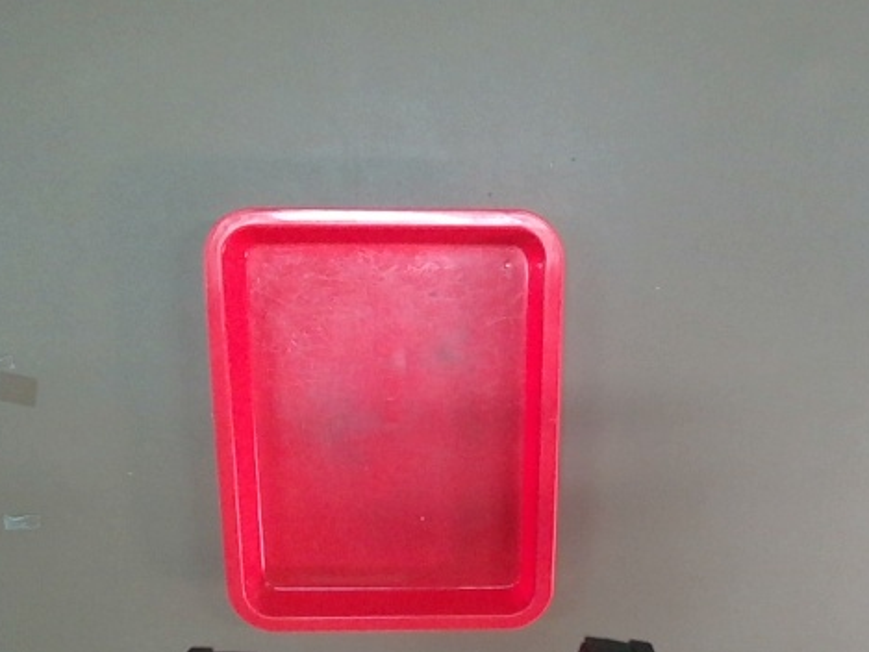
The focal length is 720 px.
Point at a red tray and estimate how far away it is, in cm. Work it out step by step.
Pixel: (384, 343)
Opposite edges: (384, 212), (384, 628)
Span in the image = 628 - 212 = 416 px
True span ≈ 32.8 cm
Depth = focal length × true span / span in the image = 720 × 32.8 / 416 = 56.8 cm
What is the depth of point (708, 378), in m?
0.581
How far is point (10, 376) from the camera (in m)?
0.563
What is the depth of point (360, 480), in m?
0.590
